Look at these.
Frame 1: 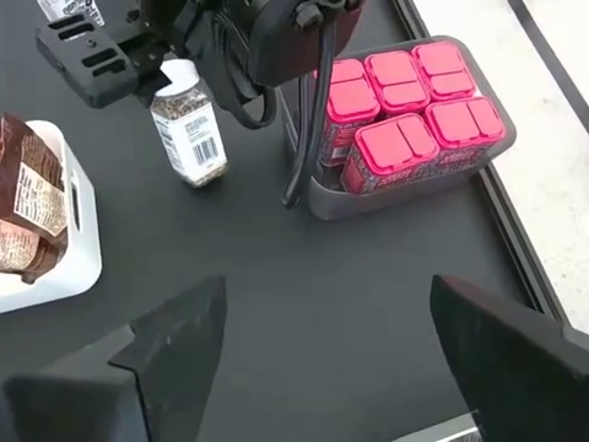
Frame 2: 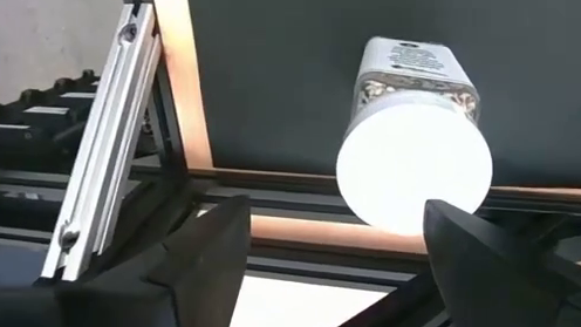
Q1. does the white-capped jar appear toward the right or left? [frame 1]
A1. left

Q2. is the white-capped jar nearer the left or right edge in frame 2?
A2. right

